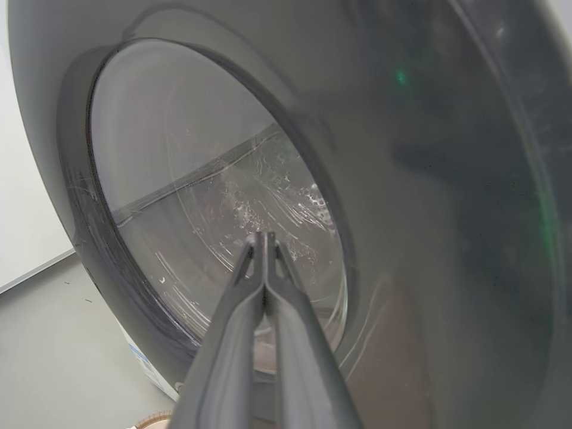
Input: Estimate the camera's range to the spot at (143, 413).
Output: 521 mm
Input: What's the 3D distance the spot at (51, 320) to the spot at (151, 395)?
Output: 474 mm
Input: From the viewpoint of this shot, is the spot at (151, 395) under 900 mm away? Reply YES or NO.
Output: YES
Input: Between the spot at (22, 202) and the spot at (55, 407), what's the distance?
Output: 630 mm
